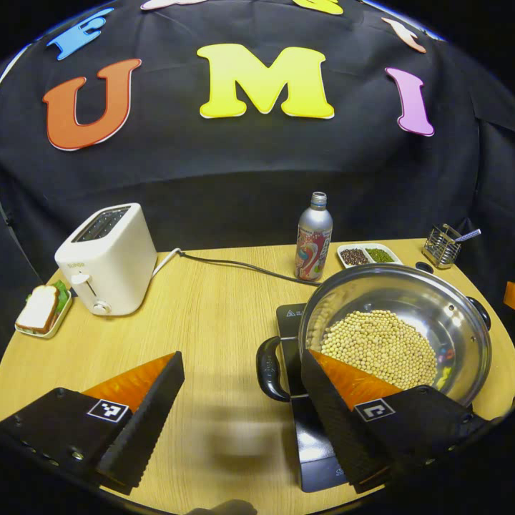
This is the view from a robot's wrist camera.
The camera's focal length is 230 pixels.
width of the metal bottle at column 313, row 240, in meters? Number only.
0.058

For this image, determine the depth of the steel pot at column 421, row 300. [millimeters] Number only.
264

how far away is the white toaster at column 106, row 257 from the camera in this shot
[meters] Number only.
0.283

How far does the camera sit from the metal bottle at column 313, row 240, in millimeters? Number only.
362

